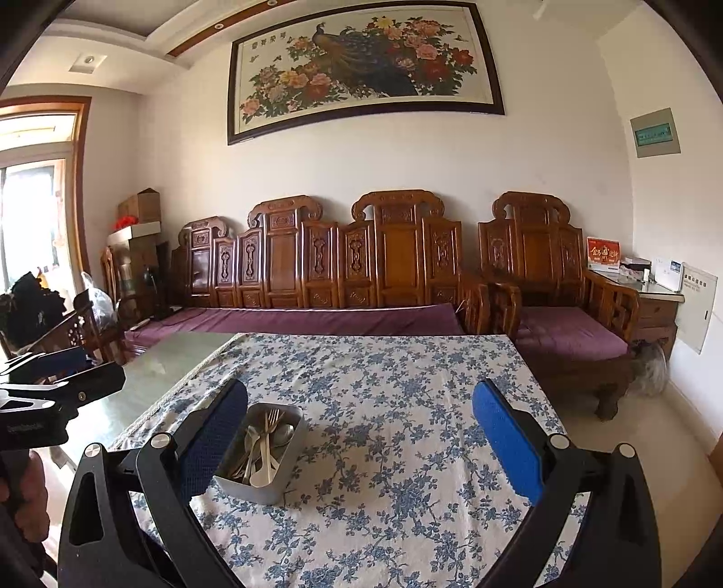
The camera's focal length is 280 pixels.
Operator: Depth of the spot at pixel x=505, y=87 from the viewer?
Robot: About 113.1 cm.
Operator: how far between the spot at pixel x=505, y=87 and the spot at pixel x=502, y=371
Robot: About 166.0 cm.
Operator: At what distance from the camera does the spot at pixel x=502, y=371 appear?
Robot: About 65.7 cm.
